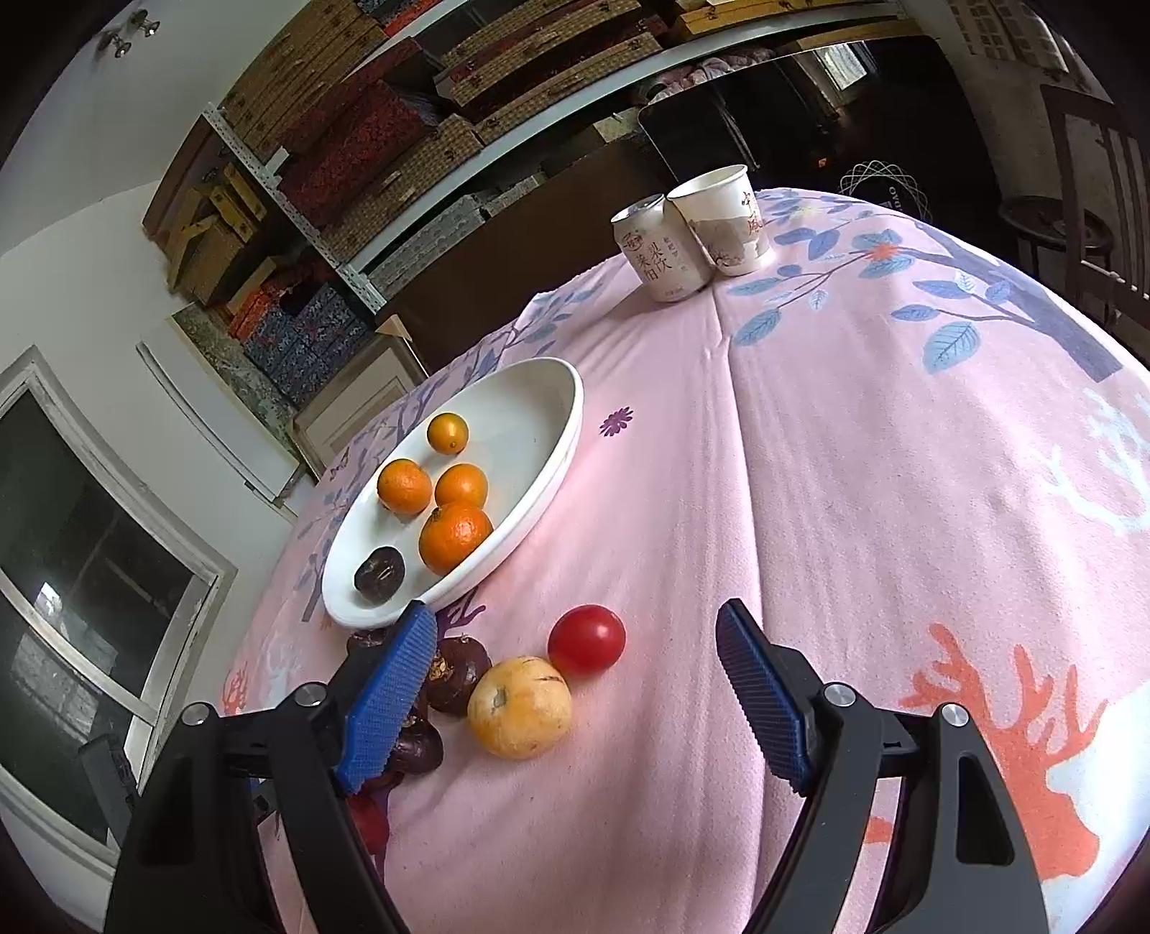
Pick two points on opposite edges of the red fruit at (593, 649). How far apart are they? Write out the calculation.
Real size ≈ 2.8 cm
Edge pixels: (561, 617), (611, 667)
Size in the image = √((611 − 561)² + (667 − 617)²) = 71 px
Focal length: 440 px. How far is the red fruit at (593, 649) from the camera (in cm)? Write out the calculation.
Depth = focal length × real size ÷ size in the image = 440 × 2.8 ÷ 71 = 17.4 cm
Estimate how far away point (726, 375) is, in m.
0.248
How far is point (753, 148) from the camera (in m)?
0.794
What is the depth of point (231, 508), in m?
1.149
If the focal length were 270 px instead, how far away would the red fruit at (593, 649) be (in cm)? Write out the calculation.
Depth = focal length × real size ÷ size in the image = 270 × 2.8 ÷ 71 = 10.6 cm
